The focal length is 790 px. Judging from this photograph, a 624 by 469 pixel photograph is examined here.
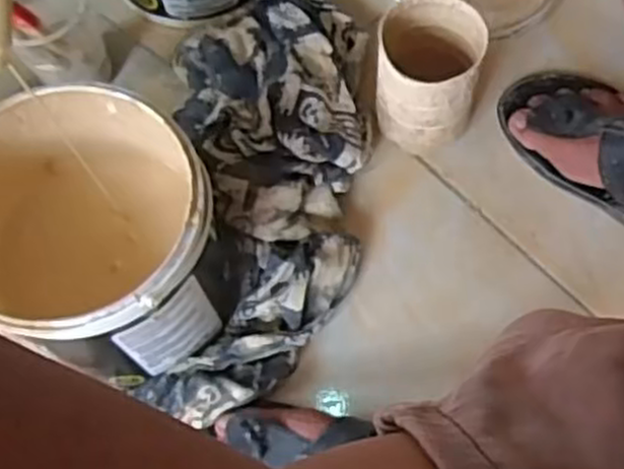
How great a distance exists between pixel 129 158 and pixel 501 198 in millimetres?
329

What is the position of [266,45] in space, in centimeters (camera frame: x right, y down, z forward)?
(-4.0, -16.9, 72.5)

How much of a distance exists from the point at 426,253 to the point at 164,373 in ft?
0.816

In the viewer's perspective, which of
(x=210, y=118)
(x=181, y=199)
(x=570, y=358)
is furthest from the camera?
(x=210, y=118)

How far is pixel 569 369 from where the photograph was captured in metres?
0.283

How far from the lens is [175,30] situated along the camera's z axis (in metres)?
0.797

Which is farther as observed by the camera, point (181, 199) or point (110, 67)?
point (110, 67)

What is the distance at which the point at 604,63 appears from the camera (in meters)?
0.755

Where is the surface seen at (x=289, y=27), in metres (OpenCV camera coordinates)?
(-0.020, -0.186, 0.733)

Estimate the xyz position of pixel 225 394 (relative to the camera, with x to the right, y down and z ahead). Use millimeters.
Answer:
(-69, 128, 627)

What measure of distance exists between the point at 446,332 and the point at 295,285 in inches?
5.48

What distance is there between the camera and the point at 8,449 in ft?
0.339

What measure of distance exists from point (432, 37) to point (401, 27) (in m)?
0.030

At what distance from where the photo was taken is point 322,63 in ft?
2.324

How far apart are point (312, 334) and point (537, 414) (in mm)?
417

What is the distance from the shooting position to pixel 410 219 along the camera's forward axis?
71.2 centimetres

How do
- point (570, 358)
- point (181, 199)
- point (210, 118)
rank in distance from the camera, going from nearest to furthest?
1. point (570, 358)
2. point (181, 199)
3. point (210, 118)

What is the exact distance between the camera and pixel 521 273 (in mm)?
691

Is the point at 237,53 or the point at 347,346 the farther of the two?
the point at 237,53

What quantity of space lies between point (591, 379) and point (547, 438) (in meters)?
0.040

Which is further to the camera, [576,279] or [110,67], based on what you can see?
[110,67]

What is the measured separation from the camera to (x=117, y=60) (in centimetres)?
80.4

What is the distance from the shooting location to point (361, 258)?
693 mm
